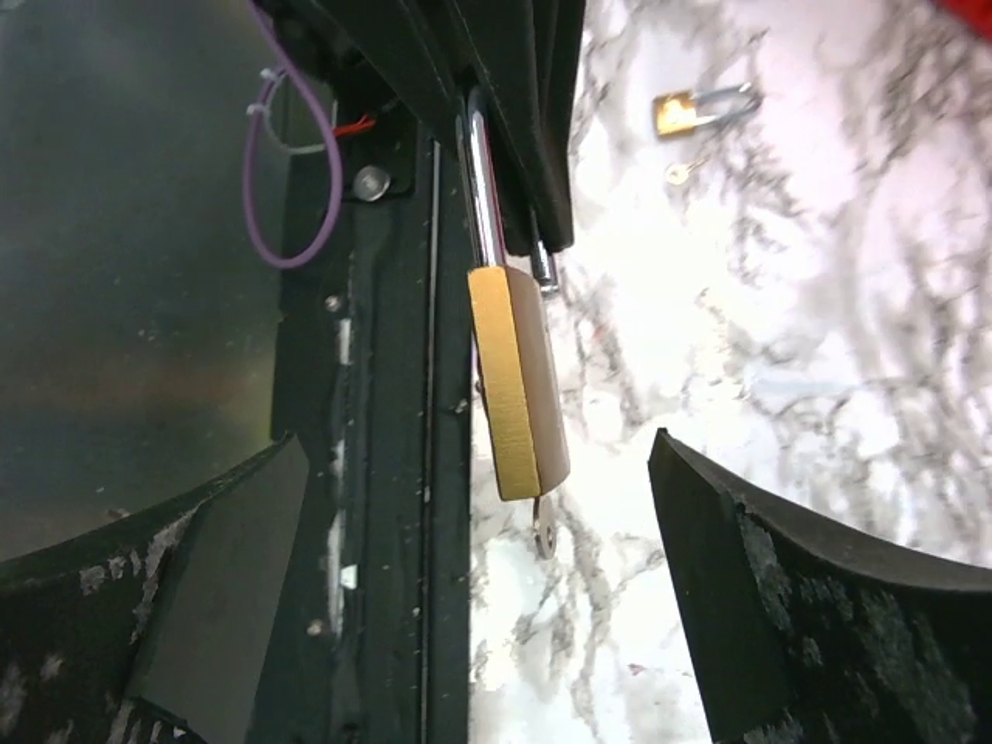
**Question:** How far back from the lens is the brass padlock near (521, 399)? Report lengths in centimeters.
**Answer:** roughly 12.9 centimeters

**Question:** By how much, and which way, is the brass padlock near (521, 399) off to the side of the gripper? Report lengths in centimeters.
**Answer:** right 1.1 centimeters

